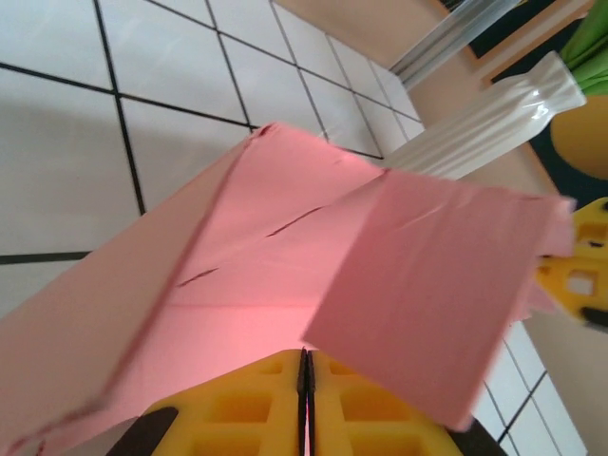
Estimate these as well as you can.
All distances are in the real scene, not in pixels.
distance from point (440, 28) to point (421, 86):
9.5 cm.
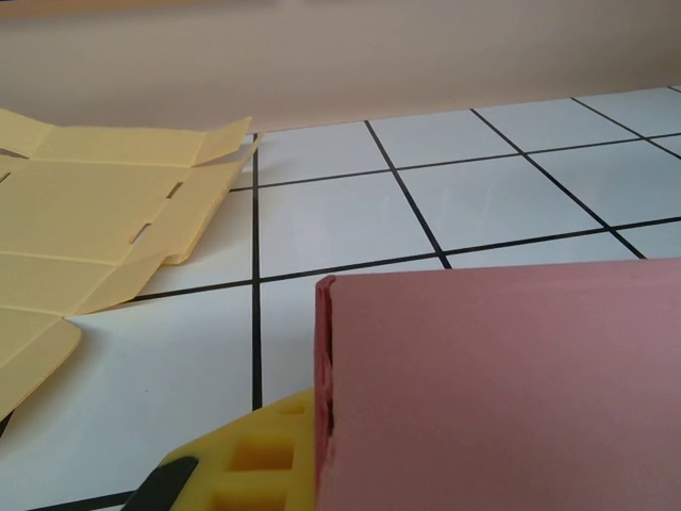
distance from point (226, 203) to point (283, 244):
6.5 cm.
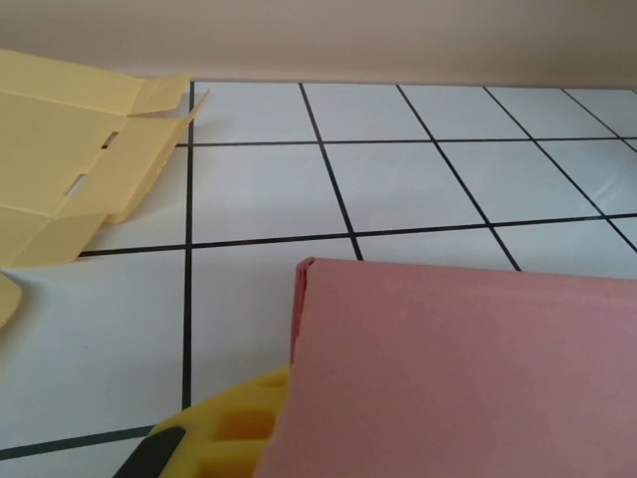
distance from point (219, 55) to point (69, 416):
33.5 cm.
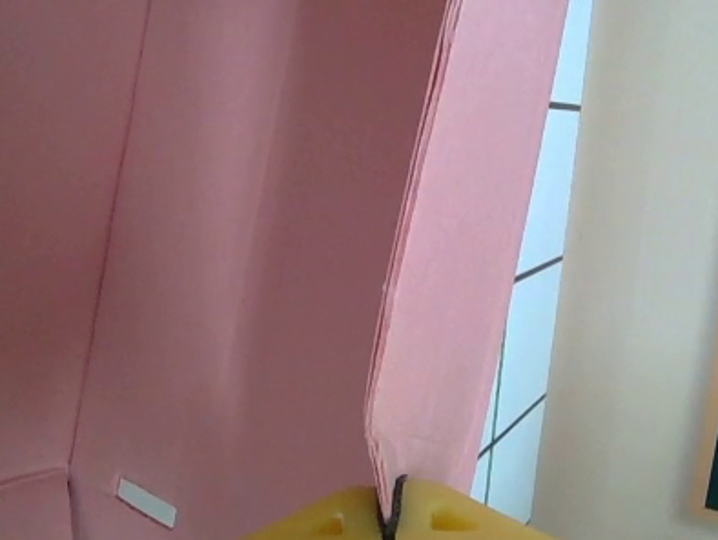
distance from point (667, 391) to point (33, 506):
45.0 cm.
